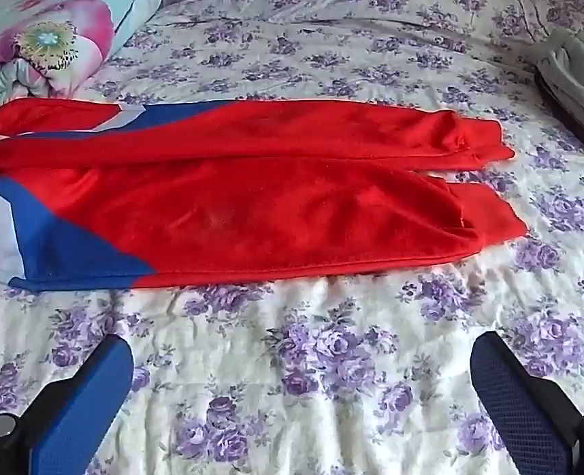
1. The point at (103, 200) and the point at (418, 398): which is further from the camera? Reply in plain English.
The point at (103, 200), I'd say.
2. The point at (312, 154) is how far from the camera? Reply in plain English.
It's 0.382m away.
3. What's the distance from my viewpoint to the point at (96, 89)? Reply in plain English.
0.503m or so.
